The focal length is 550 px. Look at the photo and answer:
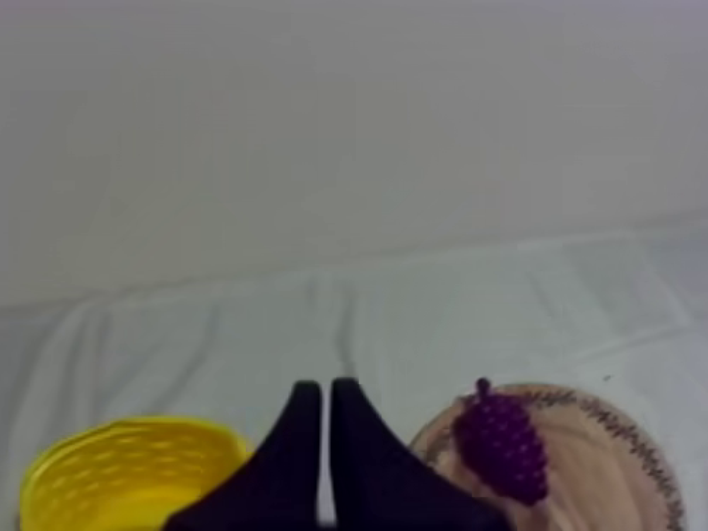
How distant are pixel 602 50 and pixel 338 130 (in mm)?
386

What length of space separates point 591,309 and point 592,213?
0.201 meters

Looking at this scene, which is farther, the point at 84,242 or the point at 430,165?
the point at 430,165

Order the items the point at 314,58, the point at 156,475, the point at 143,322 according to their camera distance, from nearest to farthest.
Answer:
the point at 156,475
the point at 314,58
the point at 143,322

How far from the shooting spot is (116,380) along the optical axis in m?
0.581

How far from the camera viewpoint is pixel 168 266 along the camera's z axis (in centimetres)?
67.7

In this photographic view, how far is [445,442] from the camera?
553mm

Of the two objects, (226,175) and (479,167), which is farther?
(479,167)

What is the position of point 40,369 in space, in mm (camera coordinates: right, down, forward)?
(-376, 126, 572)

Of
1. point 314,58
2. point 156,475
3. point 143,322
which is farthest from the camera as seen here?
point 143,322

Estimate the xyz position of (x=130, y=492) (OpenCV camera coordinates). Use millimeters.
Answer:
(-199, 206, 434)

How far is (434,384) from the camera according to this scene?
620mm

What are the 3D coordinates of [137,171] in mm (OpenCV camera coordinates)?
(-244, -108, 581)

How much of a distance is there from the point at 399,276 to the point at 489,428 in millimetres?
281

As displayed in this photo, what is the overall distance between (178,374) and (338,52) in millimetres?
405

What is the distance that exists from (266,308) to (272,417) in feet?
0.537

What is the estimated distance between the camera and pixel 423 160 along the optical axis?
69.4cm

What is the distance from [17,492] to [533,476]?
0.528 meters

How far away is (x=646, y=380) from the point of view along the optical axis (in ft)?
2.033

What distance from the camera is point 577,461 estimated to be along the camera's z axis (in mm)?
549

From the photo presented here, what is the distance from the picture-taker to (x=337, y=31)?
550mm

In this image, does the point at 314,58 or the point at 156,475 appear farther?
the point at 314,58

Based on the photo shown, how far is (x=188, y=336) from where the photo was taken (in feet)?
2.106
